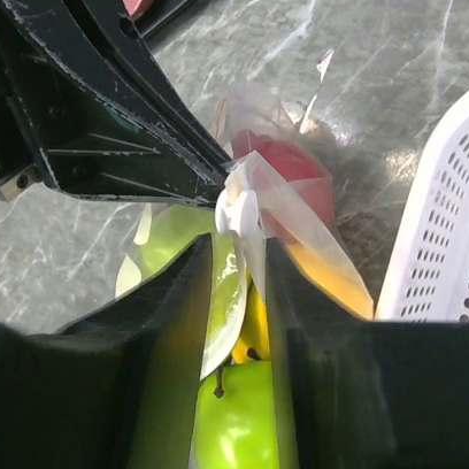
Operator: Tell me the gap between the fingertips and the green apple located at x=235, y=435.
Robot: 124 millimeters in a straight line.
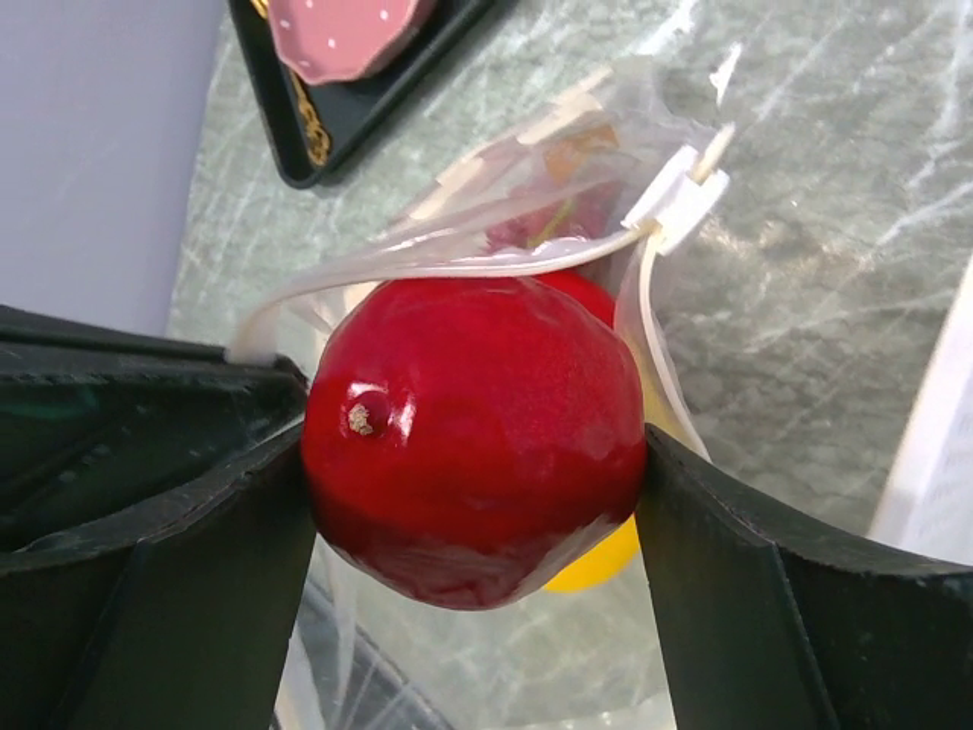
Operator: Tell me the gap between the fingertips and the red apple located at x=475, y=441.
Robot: 46 millimeters in a straight line.
